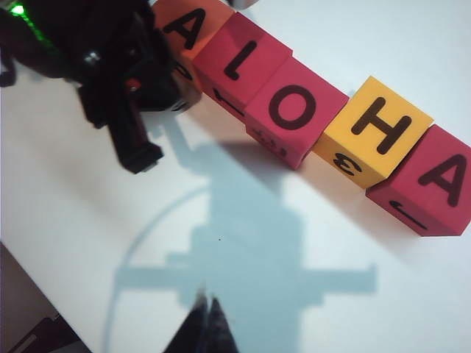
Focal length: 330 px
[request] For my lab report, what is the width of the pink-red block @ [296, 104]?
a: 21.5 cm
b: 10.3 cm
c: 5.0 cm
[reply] c
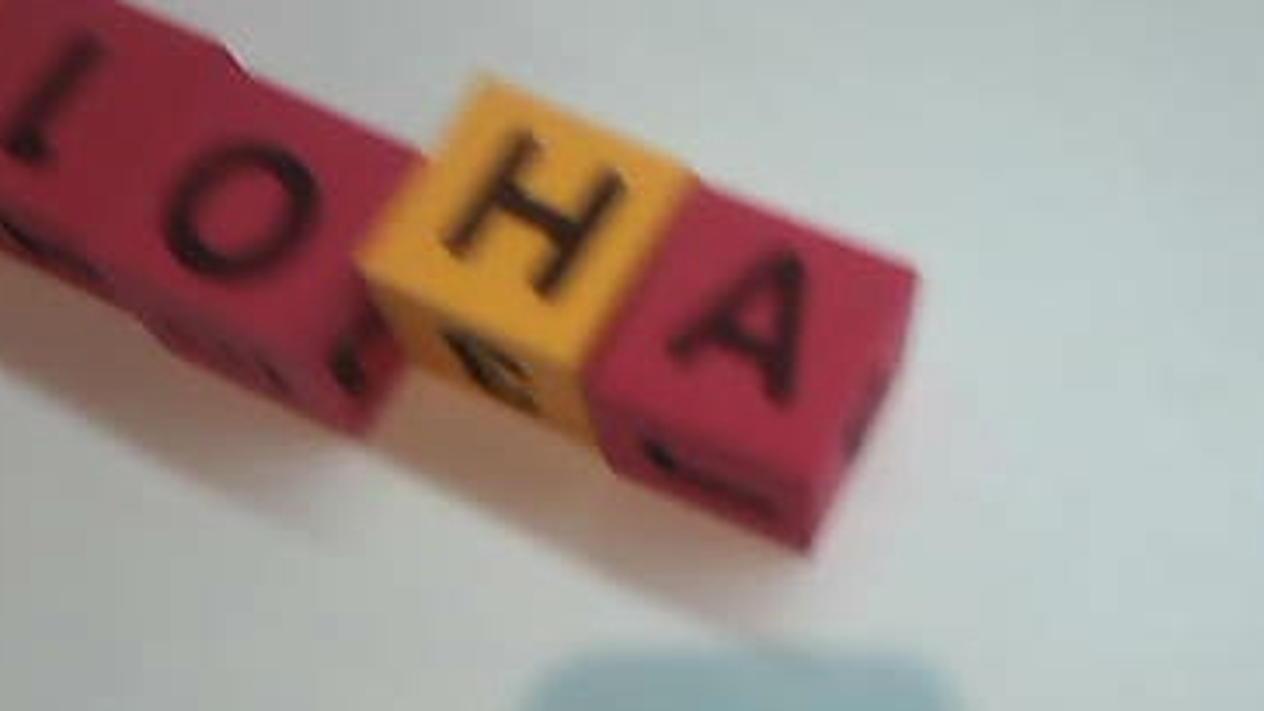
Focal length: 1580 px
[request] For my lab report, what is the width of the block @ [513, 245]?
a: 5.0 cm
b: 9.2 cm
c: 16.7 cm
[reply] a
